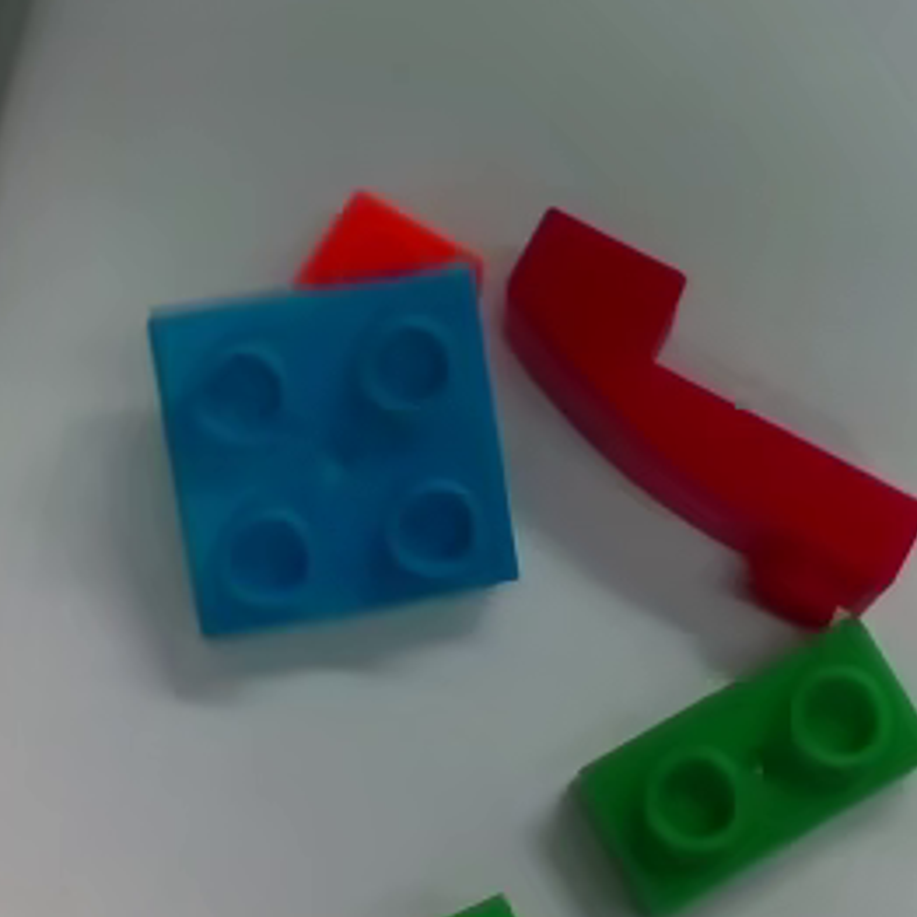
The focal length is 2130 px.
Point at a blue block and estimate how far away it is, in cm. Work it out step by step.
Location: (341, 463)
Endpoints: (308, 288), (361, 613)
Apparent span = √((361 - 308)² + (613 - 288)²) = 329 px
True span ≈ 3.1 cm
Depth = focal length × true span / apparent span = 2130 × 3.1 / 329 = 20.1 cm
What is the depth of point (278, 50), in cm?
22.6
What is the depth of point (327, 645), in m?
0.208
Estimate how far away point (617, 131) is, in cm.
22.5
